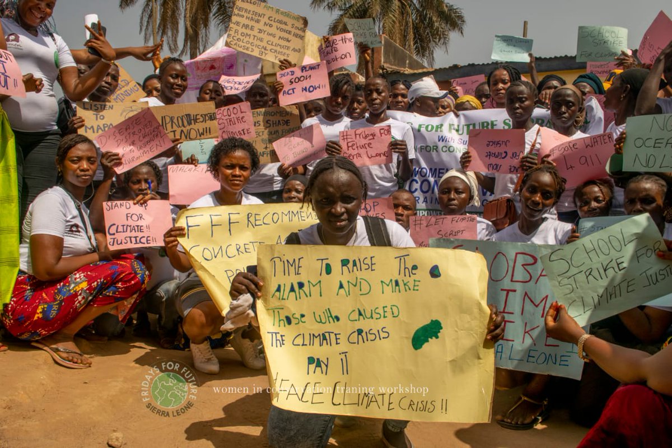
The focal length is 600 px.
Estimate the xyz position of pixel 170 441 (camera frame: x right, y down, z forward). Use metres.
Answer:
(-0.94, 1.24, 3.42)

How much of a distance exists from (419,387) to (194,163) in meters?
3.49

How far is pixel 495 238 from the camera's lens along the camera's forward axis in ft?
14.5

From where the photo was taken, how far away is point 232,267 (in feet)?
12.4

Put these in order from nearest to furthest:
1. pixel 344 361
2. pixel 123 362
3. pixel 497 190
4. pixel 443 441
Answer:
pixel 344 361 → pixel 443 441 → pixel 123 362 → pixel 497 190

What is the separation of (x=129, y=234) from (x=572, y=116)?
13.0 ft

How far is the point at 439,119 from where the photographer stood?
606 cm

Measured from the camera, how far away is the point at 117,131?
5.25 meters

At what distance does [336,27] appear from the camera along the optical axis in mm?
26219

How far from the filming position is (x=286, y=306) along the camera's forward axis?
2.94m

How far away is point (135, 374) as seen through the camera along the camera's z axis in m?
4.26

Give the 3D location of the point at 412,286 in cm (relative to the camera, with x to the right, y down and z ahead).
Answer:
(37, 30, 289)

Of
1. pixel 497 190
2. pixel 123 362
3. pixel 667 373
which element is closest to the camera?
pixel 667 373

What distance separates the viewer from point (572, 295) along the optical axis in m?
2.98

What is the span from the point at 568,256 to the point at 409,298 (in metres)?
0.85

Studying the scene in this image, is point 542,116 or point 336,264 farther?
point 542,116

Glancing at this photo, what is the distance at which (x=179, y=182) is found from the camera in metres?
5.23

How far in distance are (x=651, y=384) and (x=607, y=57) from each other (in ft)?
20.5

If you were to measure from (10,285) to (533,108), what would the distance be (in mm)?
4826

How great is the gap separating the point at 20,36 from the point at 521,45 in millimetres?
6132

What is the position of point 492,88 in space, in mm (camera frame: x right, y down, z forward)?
(1825, -1583, 6984)

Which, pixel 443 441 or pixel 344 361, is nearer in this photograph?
pixel 344 361
